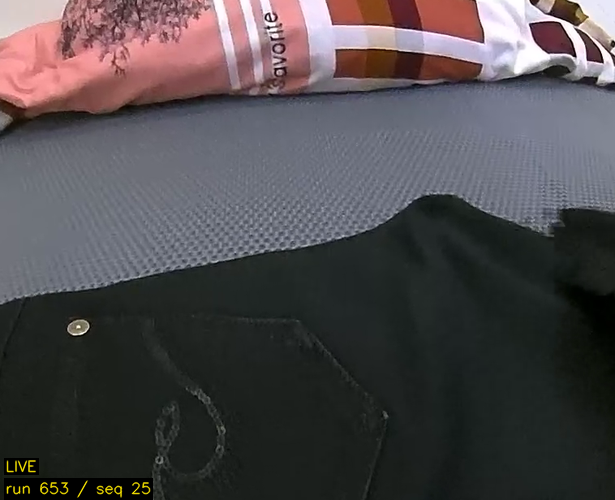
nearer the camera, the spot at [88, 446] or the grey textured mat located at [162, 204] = spot at [88, 446]
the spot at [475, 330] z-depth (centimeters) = 21.6
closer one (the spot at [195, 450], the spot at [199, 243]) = spot at [195, 450]
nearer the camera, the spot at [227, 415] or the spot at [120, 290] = spot at [227, 415]
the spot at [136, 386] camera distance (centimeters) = 17.7
